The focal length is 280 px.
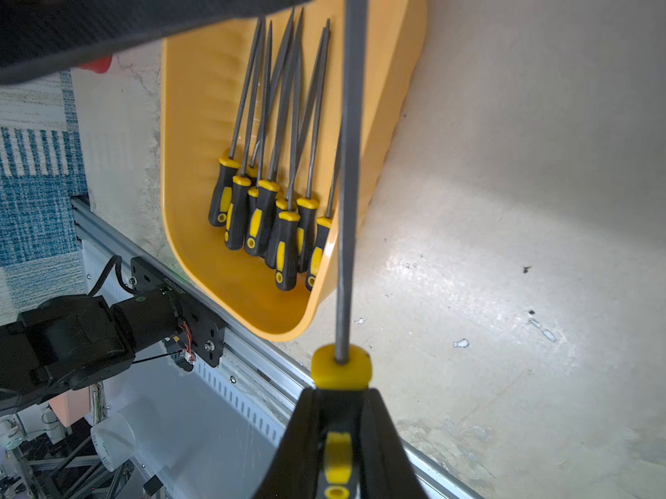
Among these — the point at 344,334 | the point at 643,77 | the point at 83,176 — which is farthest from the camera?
the point at 83,176

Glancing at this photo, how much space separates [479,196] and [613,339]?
10.3 centimetres

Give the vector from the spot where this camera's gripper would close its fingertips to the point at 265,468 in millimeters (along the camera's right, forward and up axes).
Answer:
(-92, 280, -220)

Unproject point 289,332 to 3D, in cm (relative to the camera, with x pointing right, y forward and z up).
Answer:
(-2.9, 19.3, -5.3)

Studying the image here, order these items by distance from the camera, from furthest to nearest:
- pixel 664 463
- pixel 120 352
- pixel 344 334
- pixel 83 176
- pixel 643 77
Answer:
pixel 83 176 → pixel 120 352 → pixel 664 463 → pixel 643 77 → pixel 344 334

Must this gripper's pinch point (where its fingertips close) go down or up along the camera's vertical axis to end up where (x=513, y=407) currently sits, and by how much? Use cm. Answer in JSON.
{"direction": "down", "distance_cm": 5.1}

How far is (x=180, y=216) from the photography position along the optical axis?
0.248 m

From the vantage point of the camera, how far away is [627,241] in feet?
0.456

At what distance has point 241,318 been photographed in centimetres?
21.4

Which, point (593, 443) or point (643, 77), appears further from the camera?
point (593, 443)

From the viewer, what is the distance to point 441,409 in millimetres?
221

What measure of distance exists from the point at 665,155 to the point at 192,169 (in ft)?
0.975

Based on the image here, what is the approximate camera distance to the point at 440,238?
189 millimetres

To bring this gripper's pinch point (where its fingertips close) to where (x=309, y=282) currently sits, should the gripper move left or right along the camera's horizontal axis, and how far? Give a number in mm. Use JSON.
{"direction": "left", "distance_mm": 23}

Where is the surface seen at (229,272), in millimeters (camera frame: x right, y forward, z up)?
(-90, 250, -18)

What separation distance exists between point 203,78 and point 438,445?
1.077 ft

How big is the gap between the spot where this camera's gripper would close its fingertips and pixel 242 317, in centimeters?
13.9

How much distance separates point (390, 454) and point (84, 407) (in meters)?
0.980

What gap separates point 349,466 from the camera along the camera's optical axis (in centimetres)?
7.6

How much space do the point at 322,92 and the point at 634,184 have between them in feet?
0.621

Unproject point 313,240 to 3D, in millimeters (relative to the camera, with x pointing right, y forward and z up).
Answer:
(-16, 239, 7)

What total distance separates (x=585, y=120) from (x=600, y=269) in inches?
2.89

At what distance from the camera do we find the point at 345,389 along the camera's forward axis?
80mm

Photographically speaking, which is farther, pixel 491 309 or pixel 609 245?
pixel 491 309

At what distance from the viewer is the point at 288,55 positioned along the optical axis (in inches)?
8.49

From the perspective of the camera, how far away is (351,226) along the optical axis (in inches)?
2.63

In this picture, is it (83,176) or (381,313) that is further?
(83,176)
